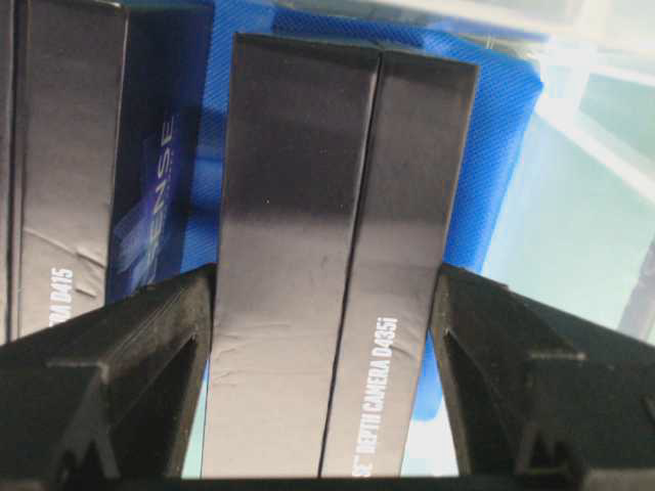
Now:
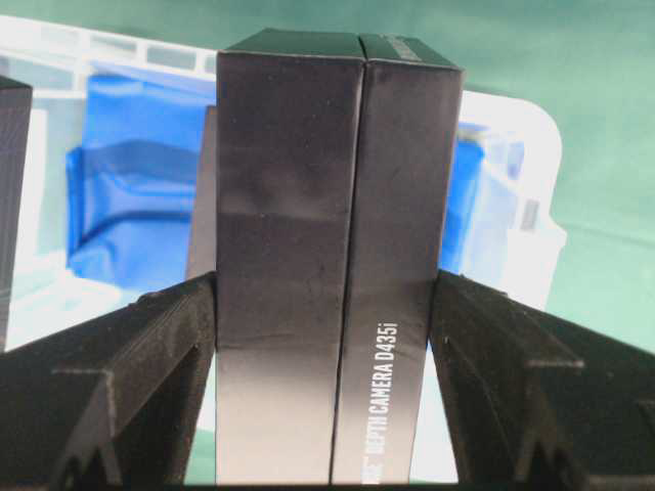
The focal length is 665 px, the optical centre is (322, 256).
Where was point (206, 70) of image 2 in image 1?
out of view
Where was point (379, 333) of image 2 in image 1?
moved
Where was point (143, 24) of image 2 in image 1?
out of view
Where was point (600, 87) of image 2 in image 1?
out of view
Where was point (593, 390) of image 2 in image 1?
on the gripper
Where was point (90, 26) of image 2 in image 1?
out of view
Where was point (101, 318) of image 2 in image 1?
on the gripper
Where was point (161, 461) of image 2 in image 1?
on the gripper
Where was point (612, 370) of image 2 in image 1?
on the gripper
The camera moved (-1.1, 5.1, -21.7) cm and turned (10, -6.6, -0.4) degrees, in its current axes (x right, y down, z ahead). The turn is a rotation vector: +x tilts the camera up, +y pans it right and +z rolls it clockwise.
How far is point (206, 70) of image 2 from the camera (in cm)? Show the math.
Same point in image 1: out of view, so can't triangulate
Depth ≈ 30.1 cm
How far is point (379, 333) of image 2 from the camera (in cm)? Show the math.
Same point in image 1: it moved, so can't triangulate
Depth ≈ 14.6 cm
